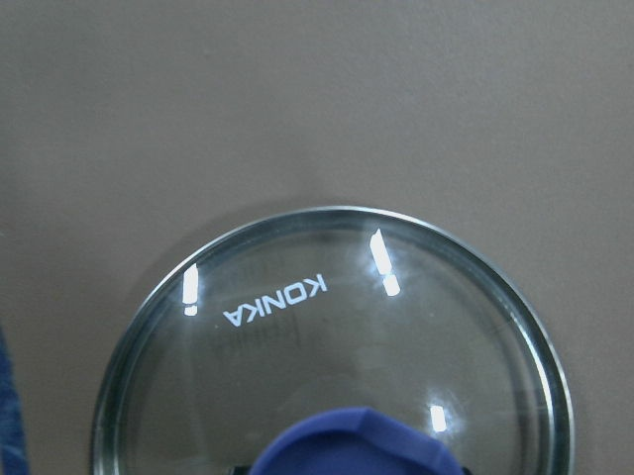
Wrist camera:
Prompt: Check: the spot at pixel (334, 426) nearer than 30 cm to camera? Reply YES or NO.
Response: YES.

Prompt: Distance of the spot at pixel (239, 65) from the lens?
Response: 18.5 cm.

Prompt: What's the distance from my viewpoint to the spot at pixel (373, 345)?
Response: 18.2 cm.

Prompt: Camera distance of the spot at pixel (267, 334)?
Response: 18.0 cm.

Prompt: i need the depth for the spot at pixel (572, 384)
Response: 19.3 cm.

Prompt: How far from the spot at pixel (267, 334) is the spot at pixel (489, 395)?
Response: 9.2 cm.

